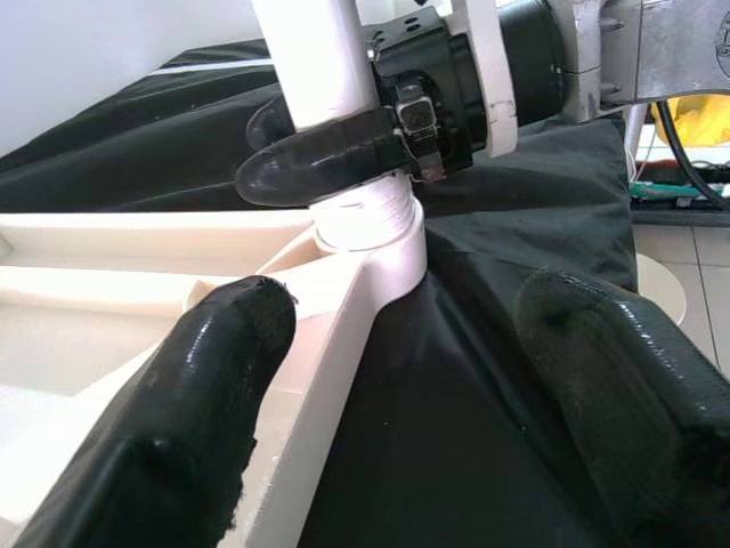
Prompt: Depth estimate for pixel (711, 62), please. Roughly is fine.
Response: 15 centimetres.

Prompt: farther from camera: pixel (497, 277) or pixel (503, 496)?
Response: Pixel (497, 277).

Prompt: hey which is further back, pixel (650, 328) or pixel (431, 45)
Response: Pixel (431, 45).

